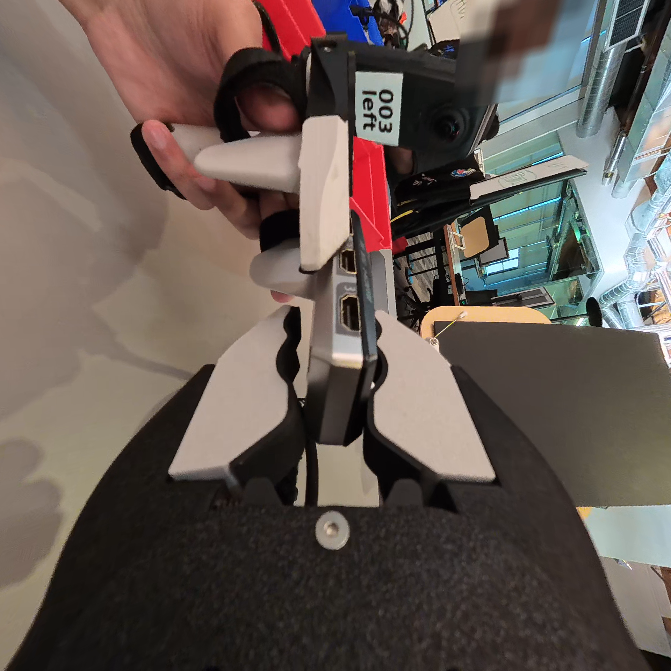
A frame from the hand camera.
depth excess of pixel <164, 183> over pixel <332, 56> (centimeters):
5.5
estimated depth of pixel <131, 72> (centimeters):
14.8
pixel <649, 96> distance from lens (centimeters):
310.9
